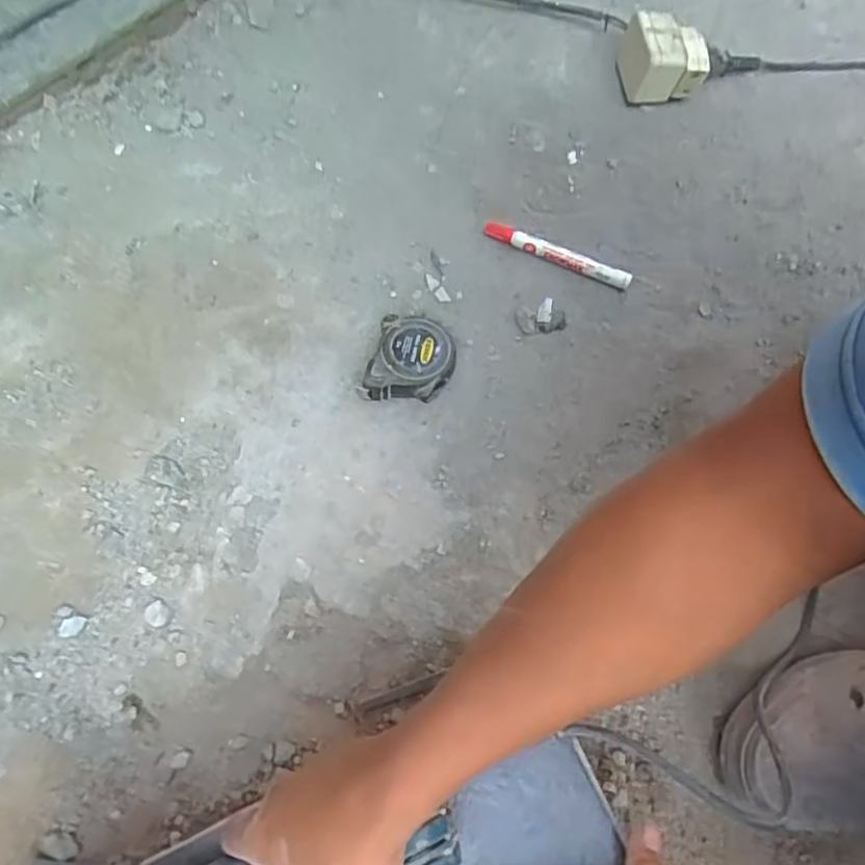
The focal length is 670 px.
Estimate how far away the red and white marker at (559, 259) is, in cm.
64.0
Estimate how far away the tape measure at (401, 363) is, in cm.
58.7
